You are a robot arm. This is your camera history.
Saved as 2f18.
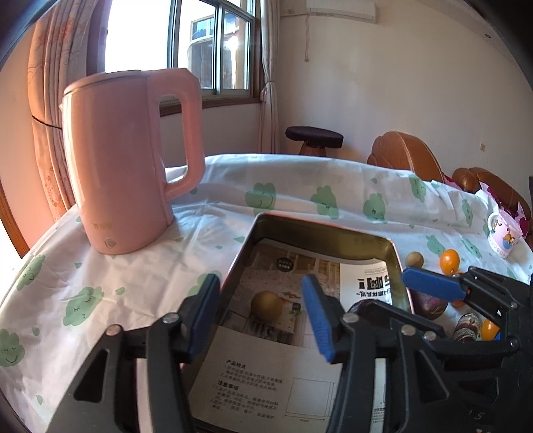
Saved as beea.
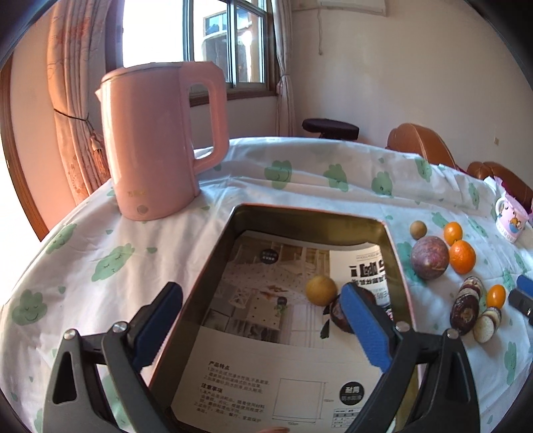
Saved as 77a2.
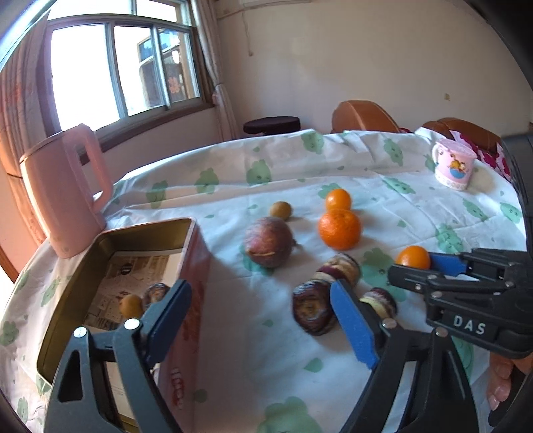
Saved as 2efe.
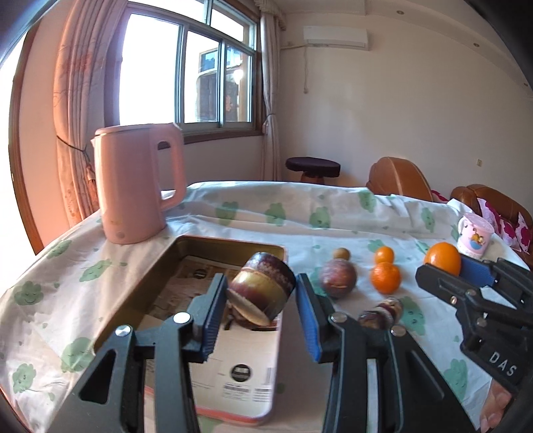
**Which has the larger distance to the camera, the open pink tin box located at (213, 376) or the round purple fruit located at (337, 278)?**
It would be the round purple fruit.

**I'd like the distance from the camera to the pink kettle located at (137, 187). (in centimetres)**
It's about 30.7 cm away.

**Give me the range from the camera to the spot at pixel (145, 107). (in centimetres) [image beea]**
Looks like 18.6 cm.

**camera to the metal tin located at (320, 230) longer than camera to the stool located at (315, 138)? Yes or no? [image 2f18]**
no

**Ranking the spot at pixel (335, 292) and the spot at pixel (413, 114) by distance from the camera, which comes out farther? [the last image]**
The spot at pixel (413, 114), it's more distant.

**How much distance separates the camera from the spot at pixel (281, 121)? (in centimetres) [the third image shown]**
Estimated at 183.9 cm.

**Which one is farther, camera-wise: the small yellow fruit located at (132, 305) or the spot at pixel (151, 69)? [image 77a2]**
The spot at pixel (151, 69) is deeper.

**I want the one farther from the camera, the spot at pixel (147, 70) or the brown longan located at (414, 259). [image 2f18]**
Probably the brown longan located at (414, 259).

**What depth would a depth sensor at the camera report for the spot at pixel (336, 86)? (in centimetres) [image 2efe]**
190.0 cm or so.

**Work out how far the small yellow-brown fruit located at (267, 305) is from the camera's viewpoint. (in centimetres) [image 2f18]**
I'd say 15.4 cm.

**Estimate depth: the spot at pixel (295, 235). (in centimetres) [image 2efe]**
Somewhere near 36.3 cm.

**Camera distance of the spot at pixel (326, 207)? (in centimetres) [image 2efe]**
It's about 40.6 cm away.

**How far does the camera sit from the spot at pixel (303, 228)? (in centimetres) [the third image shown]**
The camera is 23.8 cm from the spot at pixel (303, 228).

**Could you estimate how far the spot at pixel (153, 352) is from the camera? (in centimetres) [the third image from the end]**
I'd say 6.7 cm.

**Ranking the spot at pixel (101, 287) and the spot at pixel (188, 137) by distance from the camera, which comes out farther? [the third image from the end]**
The more distant is the spot at pixel (188, 137).

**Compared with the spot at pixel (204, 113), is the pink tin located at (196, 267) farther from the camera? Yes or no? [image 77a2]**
no

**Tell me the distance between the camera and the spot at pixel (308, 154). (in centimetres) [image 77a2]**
Somewhere near 34.7 cm.

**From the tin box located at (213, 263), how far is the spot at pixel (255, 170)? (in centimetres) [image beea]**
Looks like 20.9 cm.

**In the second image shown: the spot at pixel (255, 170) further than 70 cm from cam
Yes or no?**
no

